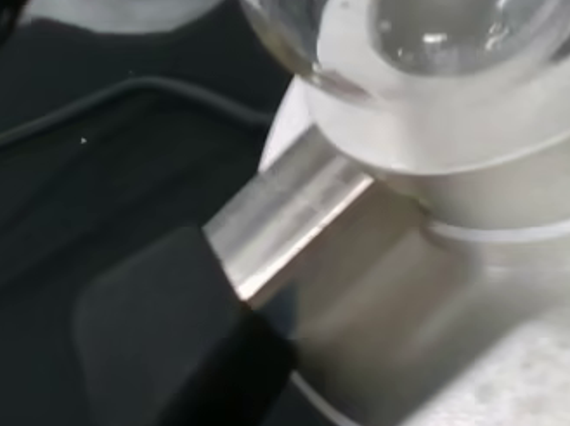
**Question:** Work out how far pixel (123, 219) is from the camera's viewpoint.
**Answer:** 16.3 in

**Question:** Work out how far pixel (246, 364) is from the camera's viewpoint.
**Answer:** 6.4 in

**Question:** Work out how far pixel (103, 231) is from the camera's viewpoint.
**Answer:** 16.5 in

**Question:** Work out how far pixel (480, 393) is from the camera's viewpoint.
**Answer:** 6.1 in

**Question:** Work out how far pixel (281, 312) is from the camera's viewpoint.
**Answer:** 6.6 in

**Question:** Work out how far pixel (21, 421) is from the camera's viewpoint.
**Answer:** 15.1 in

